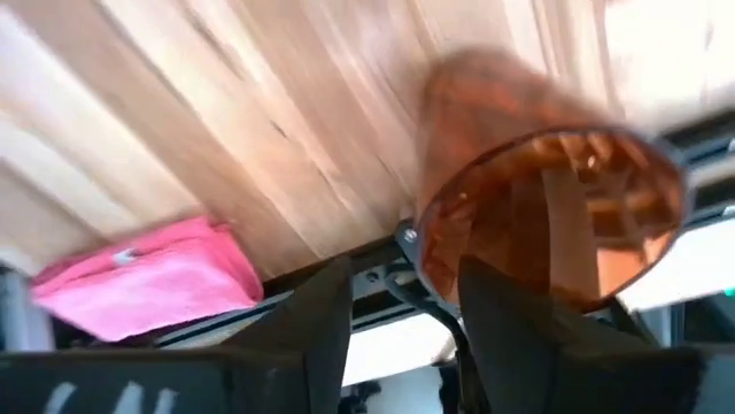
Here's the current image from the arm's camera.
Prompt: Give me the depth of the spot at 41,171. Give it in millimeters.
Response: About 242 mm.

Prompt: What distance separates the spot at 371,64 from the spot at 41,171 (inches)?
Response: About 9 in.

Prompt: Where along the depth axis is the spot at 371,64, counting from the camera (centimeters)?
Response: About 20 cm.

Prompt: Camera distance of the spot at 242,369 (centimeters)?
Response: About 4 cm.

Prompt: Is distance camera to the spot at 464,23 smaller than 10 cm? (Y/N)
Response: N.

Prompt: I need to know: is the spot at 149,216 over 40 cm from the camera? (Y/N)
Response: N.

